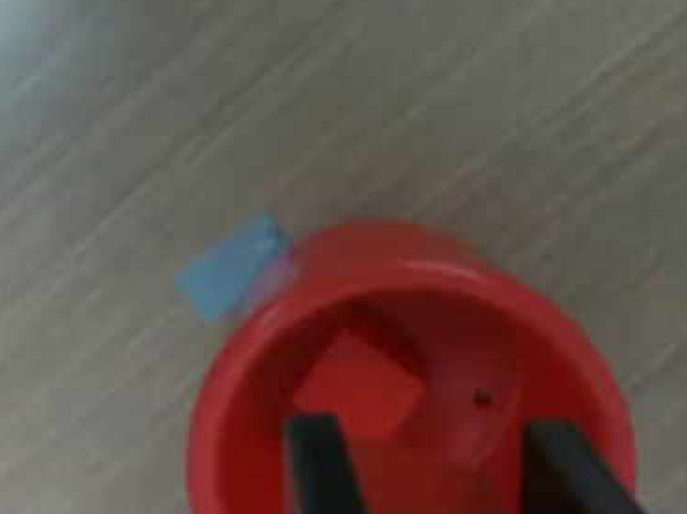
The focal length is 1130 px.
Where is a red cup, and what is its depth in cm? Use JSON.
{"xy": [396, 333], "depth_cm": 30.8}
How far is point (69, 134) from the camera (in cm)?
31.5
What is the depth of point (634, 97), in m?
0.305
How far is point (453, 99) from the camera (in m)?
0.308
